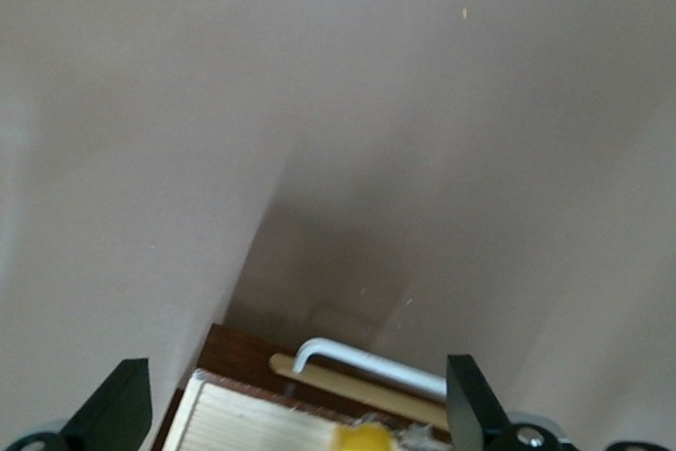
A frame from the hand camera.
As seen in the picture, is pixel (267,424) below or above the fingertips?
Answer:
below
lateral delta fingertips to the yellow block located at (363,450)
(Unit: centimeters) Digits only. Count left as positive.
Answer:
-3.9
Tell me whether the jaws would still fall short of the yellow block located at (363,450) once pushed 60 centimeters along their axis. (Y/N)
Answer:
N
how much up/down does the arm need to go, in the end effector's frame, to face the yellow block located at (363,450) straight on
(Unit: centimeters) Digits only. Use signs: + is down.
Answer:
20.1
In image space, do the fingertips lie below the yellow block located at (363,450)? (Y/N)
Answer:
N
